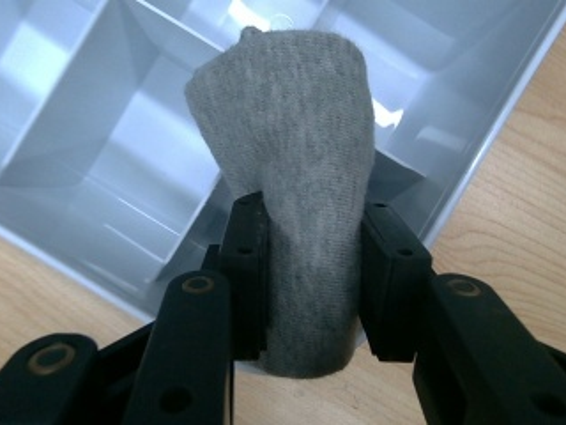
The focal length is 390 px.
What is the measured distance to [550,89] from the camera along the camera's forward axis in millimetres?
190

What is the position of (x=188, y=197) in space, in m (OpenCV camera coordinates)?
(-0.045, -0.007, 0.181)

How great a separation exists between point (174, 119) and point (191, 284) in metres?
0.128

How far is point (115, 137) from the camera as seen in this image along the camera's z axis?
178 mm

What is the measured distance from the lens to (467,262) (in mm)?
190

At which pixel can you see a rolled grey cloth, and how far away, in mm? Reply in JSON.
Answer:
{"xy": [301, 167], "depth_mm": 85}

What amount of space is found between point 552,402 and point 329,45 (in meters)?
0.074

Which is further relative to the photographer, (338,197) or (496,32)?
(496,32)

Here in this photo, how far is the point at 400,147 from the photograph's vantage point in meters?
0.177

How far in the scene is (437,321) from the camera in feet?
0.217

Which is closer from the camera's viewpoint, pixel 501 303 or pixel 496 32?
pixel 501 303

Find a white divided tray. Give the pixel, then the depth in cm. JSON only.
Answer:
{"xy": [444, 131], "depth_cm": 14.0}

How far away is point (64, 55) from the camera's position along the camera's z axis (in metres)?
0.176

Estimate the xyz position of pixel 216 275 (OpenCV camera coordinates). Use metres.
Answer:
(-0.012, 0.012, 0.072)

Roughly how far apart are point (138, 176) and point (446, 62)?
0.153m

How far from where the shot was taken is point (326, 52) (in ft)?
0.276

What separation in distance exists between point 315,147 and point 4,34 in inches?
6.72

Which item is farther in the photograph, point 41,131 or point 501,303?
point 41,131

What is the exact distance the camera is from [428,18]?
6.97 inches
